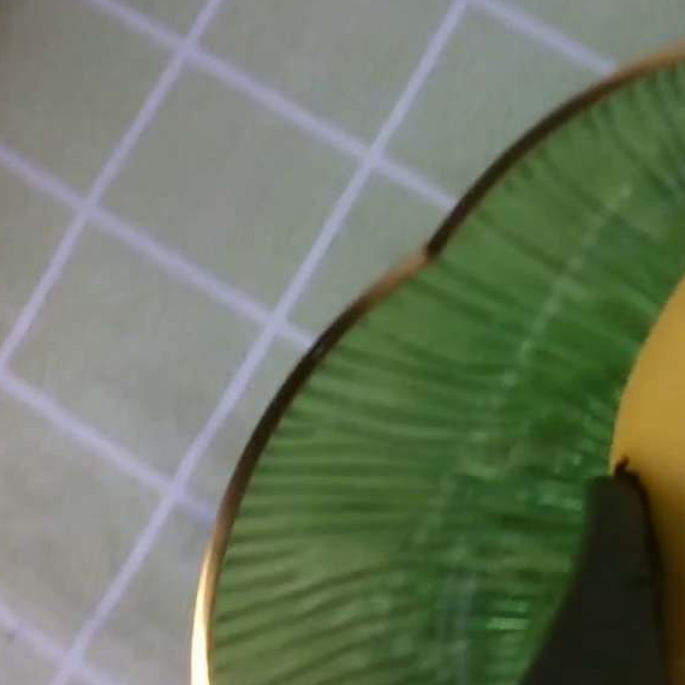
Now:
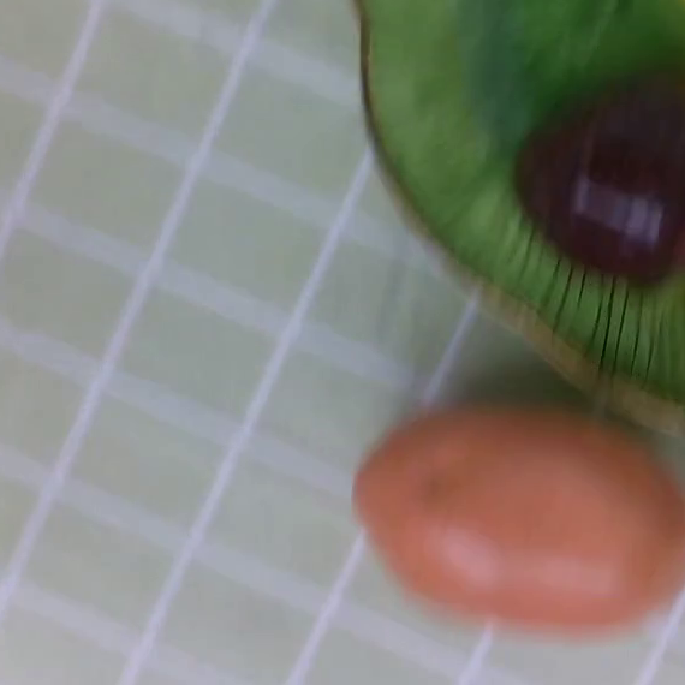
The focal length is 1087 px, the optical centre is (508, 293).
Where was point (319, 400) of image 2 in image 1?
out of view
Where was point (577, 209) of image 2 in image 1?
out of view
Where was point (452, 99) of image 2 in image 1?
out of view
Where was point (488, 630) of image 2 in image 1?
out of view
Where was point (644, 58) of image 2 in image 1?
out of view
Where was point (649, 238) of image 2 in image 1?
out of view
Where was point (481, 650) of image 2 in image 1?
out of view
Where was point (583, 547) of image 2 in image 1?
out of view
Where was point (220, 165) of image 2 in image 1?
out of view
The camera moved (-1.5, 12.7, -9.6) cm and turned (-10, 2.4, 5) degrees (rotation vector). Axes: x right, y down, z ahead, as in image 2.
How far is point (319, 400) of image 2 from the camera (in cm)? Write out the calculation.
In image 1: out of view, so can't triangulate
Depth by eye ~ 33.9 cm
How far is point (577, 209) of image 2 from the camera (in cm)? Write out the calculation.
In image 1: out of view, so can't triangulate
Depth by eye ~ 28.9 cm
